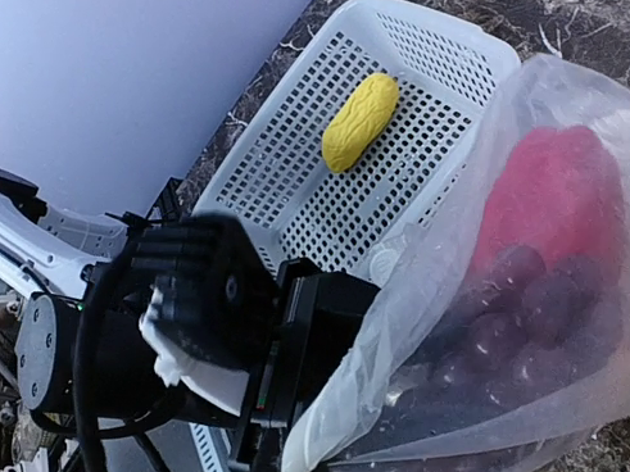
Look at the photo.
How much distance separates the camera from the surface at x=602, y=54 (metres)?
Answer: The surface at x=602, y=54 sits about 0.321 metres away.
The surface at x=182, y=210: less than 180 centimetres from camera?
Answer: Yes.
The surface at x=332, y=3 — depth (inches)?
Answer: Estimated at 25.8 inches.
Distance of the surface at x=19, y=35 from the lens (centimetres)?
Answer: Depth: 56.0 centimetres.
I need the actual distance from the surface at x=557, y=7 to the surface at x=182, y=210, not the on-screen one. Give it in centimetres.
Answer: My estimate is 68.6 centimetres.
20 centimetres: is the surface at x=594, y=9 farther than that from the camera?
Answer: Yes.
